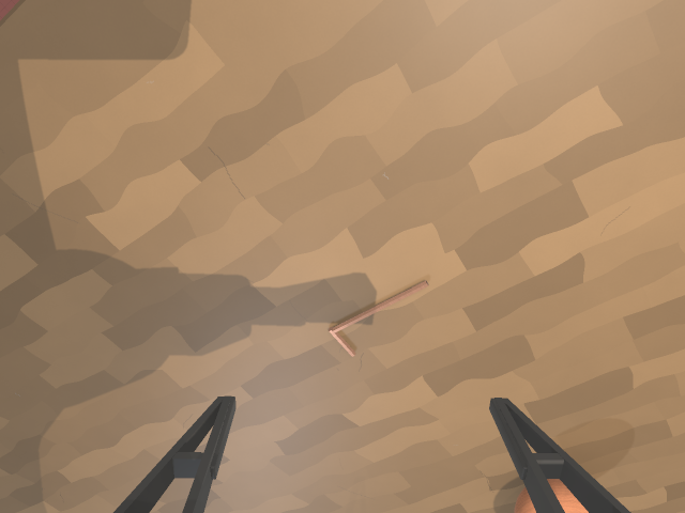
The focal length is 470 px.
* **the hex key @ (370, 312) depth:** 27 cm
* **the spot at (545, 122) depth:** 21 cm
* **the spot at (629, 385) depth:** 29 cm
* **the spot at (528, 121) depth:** 21 cm
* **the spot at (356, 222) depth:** 24 cm
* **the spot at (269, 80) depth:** 20 cm
